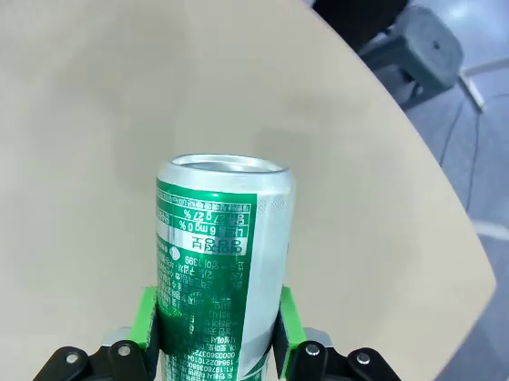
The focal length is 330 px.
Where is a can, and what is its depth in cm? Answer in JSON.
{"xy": [224, 205], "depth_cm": 10.0}
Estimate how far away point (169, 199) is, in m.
0.106
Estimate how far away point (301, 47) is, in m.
0.298
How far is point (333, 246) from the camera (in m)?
0.329
